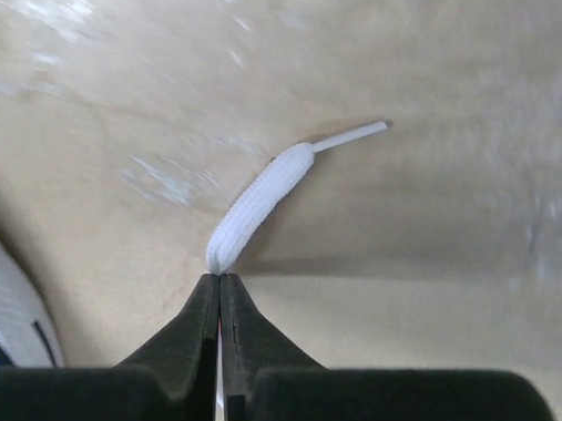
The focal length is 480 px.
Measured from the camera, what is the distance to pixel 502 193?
0.125m

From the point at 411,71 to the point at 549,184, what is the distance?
43 mm

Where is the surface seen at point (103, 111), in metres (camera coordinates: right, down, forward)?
(-0.051, -0.028, 0.133)

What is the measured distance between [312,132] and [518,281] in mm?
70

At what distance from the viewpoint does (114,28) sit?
0.120 metres

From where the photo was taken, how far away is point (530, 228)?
129mm

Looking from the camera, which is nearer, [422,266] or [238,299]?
[238,299]

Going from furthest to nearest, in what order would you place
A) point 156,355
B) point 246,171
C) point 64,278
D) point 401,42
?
point 64,278 > point 246,171 > point 401,42 > point 156,355

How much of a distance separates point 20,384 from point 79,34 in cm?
11.4

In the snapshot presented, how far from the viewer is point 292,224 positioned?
141 millimetres

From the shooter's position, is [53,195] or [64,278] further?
[64,278]

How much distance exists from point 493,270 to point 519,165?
0.104 ft

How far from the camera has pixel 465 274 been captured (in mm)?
139

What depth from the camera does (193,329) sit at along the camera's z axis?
0.314 ft

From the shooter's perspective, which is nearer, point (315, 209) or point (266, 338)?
point (266, 338)

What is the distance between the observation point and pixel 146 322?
177mm

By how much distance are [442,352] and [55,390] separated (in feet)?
0.475

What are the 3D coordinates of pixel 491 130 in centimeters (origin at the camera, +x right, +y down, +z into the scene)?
(4.8, -1.8, 11.8)

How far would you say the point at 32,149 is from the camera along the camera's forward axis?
0.144 m

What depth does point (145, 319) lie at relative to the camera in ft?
0.579

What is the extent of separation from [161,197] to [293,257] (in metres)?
0.044

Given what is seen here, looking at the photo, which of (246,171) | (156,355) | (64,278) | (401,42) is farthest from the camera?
(64,278)

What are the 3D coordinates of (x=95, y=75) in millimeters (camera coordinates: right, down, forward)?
(-51, -37, 128)
